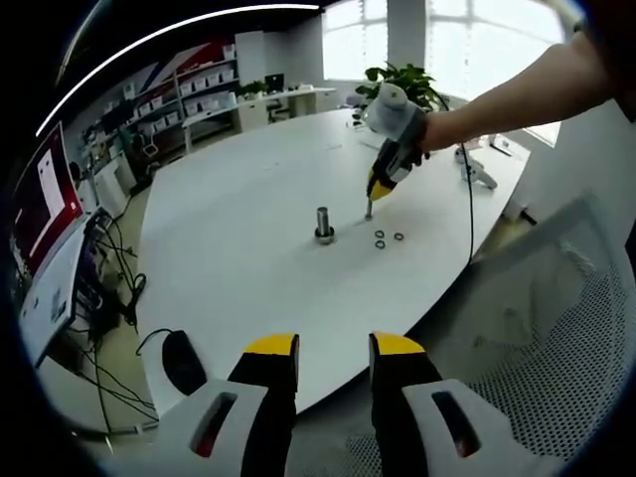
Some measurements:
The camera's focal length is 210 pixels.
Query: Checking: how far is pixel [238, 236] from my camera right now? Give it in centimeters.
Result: approximately 40.7 centimeters
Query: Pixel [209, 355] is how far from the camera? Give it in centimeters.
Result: approximately 23.8 centimeters
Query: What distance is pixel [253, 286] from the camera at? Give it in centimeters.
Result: approximately 32.3 centimeters
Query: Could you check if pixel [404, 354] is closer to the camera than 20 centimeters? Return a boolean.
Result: true
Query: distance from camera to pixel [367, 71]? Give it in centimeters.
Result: approximately 77.7 centimeters
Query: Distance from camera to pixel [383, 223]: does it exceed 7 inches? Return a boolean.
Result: true
